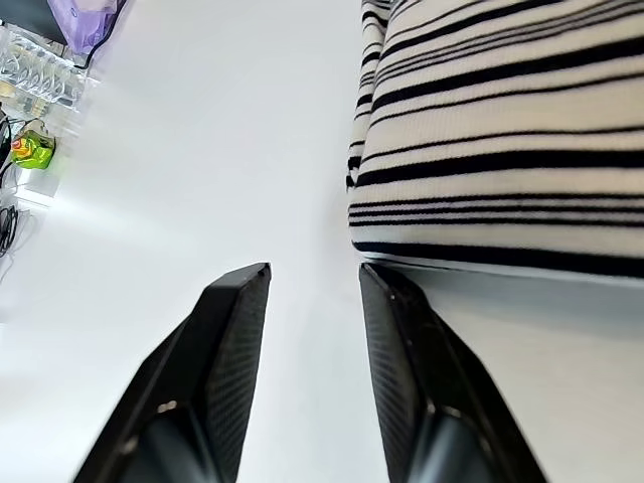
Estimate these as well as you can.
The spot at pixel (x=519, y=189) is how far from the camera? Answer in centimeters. 6.9
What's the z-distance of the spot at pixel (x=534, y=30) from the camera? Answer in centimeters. 7.5
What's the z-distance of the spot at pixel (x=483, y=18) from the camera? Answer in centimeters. 8.3
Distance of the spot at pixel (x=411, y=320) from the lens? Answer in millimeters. 64
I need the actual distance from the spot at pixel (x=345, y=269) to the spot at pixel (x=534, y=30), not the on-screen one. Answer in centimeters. 8.2
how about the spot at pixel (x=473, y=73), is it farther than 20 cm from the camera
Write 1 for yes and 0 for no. 0
